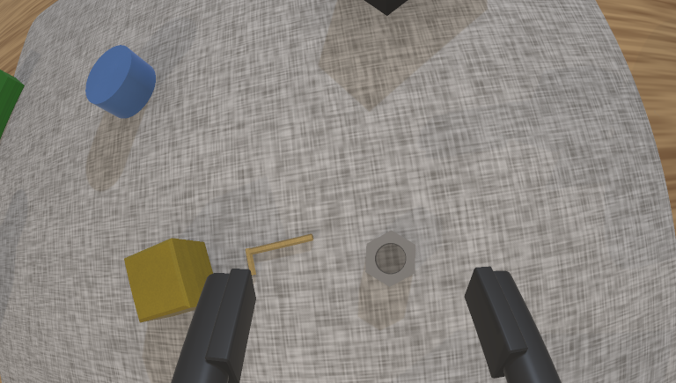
Question: Tell me the distance between the camera and the cylinder seen at 121,82. Use mm. A rough figure will do. Just the number.
Answer: 158

Question: Depth to the hex key seen at 274,246, please. Use mm. A rough figure will do. Just the number.
Answer: 148

Question: How far is the nut seen at 375,247 away from the cube seen at 167,277 in mm? A rough figure will do. Just the number.
Answer: 84

Question: Give me the direct distance from the hex key seen at 274,246 to the cylinder seen at 121,82. Use mm. A rough figure will do. Just the number.
Answer: 124

Question: As seen in the photo, which lies farther from the camera: the point at 44,290 or the cube seen at 167,277?
Answer: point at 44,290

Question: Where along the depth axis is the nut seen at 375,247, counting from the camera in mm? A rough figure will do. Just the number.
Answer: 134

